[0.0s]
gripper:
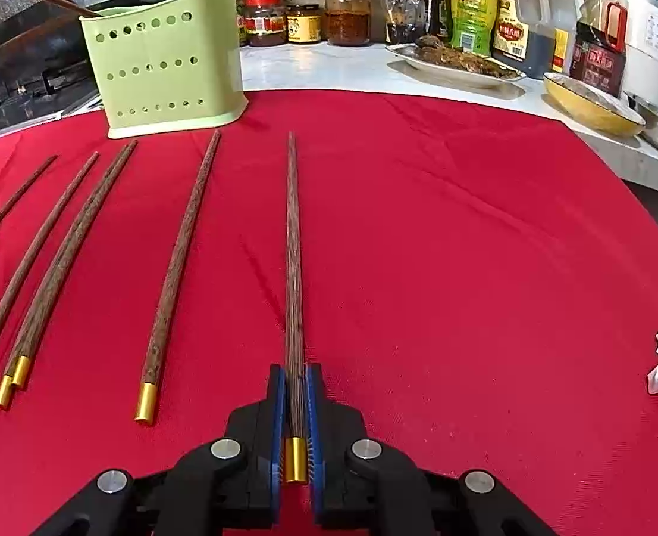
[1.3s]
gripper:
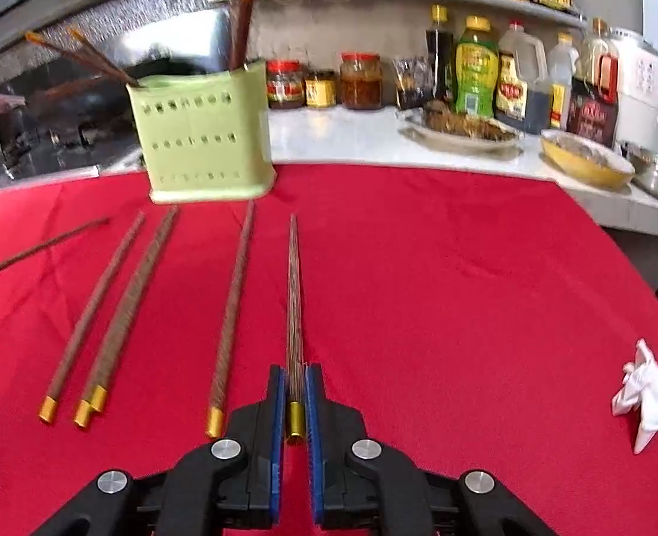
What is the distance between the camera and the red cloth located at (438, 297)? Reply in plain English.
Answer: 24.7 centimeters.
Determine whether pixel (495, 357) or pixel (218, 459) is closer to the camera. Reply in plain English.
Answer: Pixel (218, 459), it seems.
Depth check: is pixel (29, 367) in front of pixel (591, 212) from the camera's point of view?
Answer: Yes
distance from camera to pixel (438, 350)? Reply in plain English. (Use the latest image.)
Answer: Around 20.8 centimeters.
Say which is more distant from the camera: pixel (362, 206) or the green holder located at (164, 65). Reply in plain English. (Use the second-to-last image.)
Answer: The green holder located at (164, 65).
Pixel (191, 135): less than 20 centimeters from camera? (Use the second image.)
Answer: No
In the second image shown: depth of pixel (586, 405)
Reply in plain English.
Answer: Roughly 16.7 centimeters from the viewpoint.
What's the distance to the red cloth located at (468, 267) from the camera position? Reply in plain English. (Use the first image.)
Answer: The depth is 18.0 centimeters.
